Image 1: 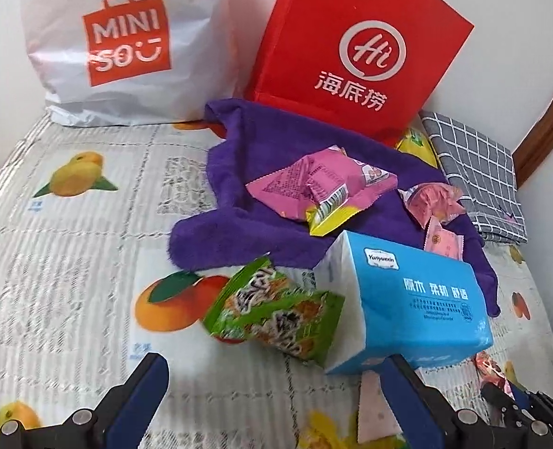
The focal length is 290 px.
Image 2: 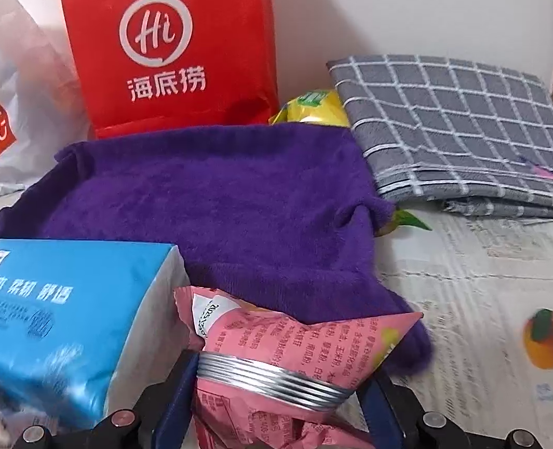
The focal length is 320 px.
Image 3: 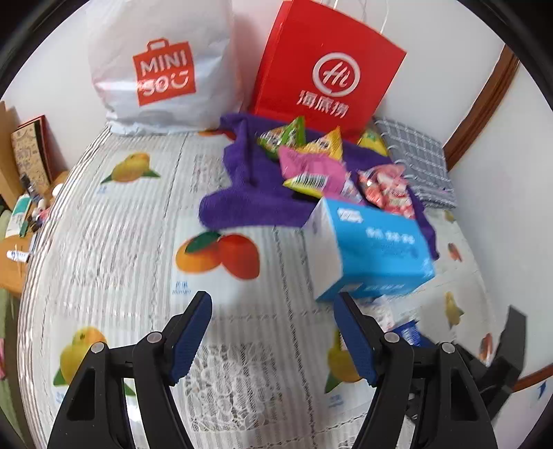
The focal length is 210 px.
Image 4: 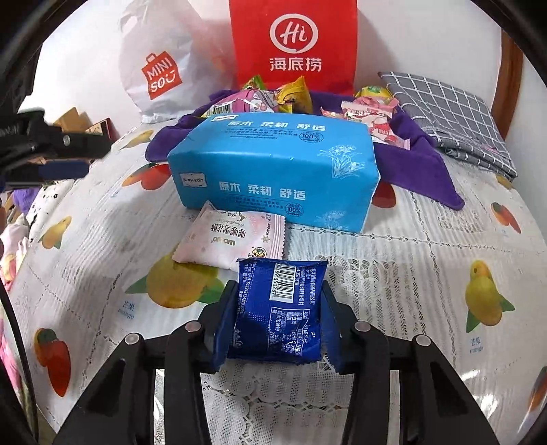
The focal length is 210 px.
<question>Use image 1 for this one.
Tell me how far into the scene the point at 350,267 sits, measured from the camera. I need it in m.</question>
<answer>Depth: 0.182 m.</answer>
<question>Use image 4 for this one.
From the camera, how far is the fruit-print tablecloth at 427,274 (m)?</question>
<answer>Roughly 0.127 m from the viewpoint.</answer>
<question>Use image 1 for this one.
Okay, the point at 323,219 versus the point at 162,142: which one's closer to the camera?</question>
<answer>It's the point at 323,219.</answer>
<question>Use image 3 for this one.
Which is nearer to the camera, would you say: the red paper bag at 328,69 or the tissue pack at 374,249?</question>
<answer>Closer: the tissue pack</answer>
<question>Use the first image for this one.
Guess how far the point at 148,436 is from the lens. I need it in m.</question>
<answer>It's roughly 0.121 m from the lens.</answer>
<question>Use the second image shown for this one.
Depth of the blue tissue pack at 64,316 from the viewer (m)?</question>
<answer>Somewhere near 0.109 m.</answer>
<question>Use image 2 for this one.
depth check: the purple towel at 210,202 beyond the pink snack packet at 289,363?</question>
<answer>yep</answer>
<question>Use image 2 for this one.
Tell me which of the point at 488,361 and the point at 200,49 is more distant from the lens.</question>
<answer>The farther one is the point at 200,49.</answer>
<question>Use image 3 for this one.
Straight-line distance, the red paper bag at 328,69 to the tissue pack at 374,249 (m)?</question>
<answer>My estimate is 0.295 m.</answer>
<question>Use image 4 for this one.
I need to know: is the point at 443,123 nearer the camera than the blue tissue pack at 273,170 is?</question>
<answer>nope</answer>
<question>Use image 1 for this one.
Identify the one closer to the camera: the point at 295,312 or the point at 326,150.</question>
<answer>The point at 295,312 is in front.</answer>
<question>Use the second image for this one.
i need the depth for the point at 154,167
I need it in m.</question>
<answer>I'd estimate 0.336 m.</answer>
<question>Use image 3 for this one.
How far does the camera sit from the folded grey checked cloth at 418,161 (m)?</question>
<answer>I'd estimate 0.444 m.</answer>
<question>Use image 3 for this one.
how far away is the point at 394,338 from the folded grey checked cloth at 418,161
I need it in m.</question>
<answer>The distance is about 0.564 m.</answer>
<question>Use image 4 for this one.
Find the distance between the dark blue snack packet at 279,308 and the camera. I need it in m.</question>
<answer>It's roughly 0.103 m from the lens.</answer>
